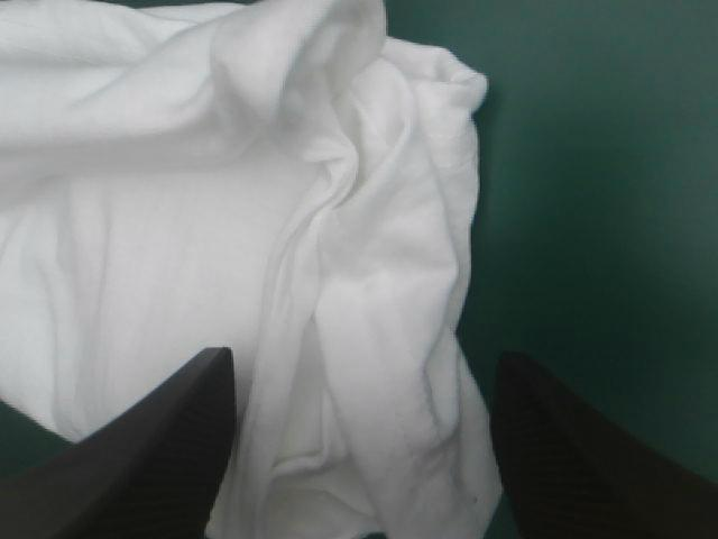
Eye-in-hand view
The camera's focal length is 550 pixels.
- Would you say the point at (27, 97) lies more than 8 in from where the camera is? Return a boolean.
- False
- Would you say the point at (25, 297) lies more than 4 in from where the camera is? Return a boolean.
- True
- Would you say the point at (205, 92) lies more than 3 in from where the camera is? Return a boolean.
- True
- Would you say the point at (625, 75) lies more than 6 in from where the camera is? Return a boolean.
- False
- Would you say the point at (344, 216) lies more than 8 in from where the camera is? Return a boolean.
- False
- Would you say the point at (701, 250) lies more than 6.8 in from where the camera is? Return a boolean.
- False
